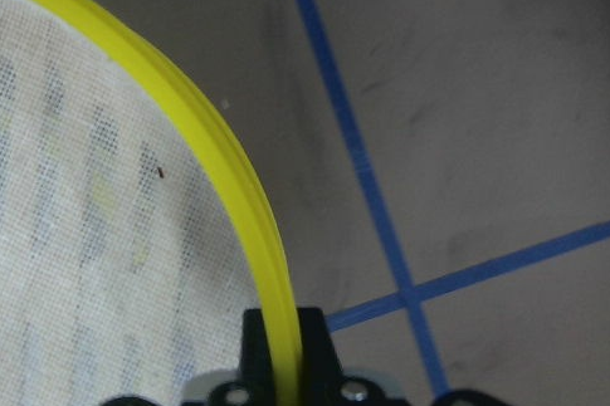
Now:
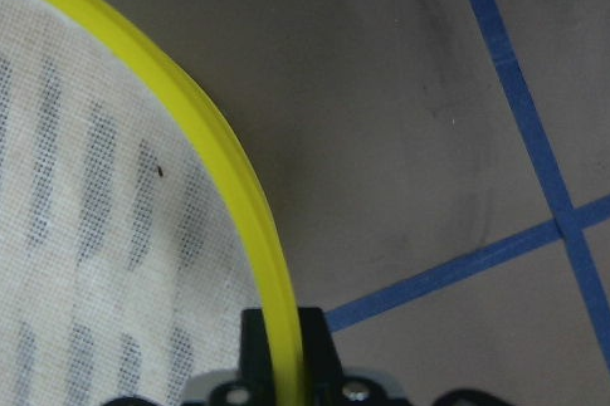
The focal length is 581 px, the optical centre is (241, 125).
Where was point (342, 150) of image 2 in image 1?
hidden
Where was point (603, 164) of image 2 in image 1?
[437, 252]
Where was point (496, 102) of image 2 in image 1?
[355, 200]
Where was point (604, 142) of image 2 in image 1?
[438, 235]
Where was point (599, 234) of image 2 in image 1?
[434, 306]
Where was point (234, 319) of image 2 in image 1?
moved
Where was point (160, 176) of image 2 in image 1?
moved
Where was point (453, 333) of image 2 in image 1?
hidden
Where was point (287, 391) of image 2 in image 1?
moved
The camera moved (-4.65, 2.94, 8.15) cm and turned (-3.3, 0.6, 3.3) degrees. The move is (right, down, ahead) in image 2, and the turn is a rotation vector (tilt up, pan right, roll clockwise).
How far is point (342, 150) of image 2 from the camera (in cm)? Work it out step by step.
Same point in image 1: hidden, so can't triangulate
Depth by eye ≈ 25.0 cm
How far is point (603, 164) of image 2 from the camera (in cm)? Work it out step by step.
Same point in image 1: (437, 252)
Lens distortion: small
Corrected for the turn = (437, 252) rotated by (3.3, -0.6, -3.3) degrees = (434, 206)
Shift in x = 434 - 603 = -169 px
Pixels from centre = 434 - 241 = 193 px
Depth = (focal length · move right - pixels from centre · move ahead) / shift = (581 · (-4.65) - 193 · 8.15) / (-169) = (-2701.65 - 1572.95) / (-169) = -4274.6 / (-169) = 25.3 cm
